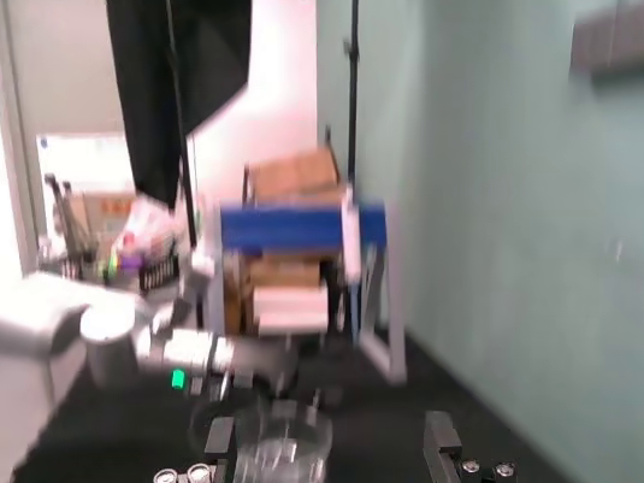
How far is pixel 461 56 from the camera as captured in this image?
125.6 cm

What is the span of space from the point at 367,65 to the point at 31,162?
6.323ft

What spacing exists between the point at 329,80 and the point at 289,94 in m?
0.308

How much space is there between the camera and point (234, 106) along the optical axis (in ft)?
8.776

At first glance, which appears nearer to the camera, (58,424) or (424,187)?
(58,424)

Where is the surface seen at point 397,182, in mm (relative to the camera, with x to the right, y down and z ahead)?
(263, -204, 1677)

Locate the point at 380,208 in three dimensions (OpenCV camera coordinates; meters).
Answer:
(0.092, -0.050, 0.750)

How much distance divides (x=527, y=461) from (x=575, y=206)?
51.6 cm

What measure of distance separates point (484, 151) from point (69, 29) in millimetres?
2399

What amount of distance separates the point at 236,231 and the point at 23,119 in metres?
2.474

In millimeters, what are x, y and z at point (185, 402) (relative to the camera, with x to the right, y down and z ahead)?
(-194, 231, 659)

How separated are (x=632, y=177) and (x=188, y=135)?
104.7cm

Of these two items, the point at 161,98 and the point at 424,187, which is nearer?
the point at 161,98

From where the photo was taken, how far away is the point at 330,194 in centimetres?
195.7

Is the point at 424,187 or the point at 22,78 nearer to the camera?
the point at 424,187

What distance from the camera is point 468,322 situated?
1248 mm

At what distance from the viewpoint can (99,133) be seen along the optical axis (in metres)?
2.648

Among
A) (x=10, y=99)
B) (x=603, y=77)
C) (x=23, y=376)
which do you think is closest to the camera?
(x=603, y=77)

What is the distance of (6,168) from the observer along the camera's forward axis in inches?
97.74

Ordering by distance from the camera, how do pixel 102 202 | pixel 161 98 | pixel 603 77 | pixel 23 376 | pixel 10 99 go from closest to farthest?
pixel 603 77
pixel 161 98
pixel 102 202
pixel 23 376
pixel 10 99

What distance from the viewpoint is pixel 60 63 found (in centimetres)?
254.0

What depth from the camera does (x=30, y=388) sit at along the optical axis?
2.098 metres

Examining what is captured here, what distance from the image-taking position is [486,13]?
44.96 inches
